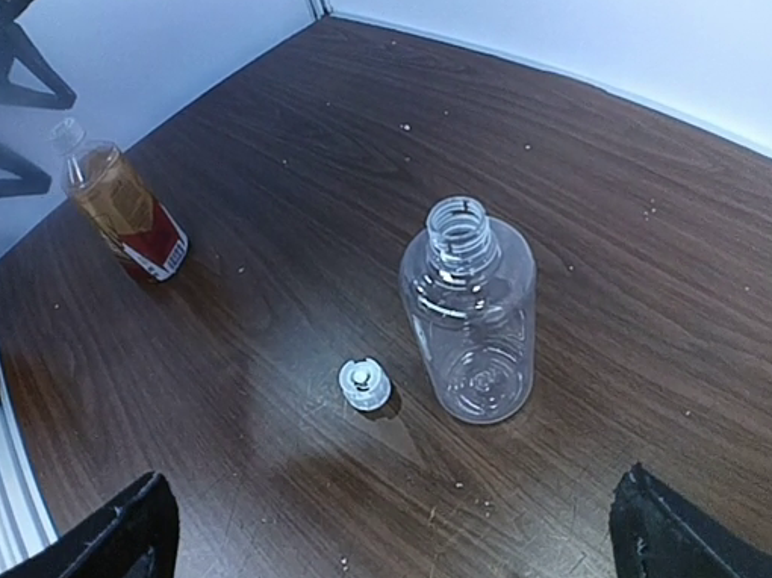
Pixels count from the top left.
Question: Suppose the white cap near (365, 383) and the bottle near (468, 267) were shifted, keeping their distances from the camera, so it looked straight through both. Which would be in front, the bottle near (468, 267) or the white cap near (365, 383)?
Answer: the bottle

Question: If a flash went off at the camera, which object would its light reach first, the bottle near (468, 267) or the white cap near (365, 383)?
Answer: the bottle

